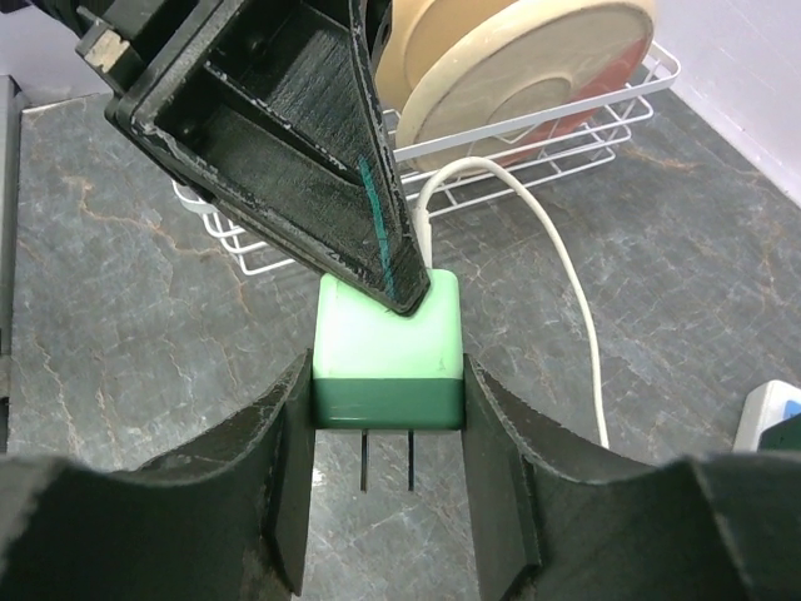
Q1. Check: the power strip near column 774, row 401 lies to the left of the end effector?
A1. no

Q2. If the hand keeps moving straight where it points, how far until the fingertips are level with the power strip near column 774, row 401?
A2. 8 cm

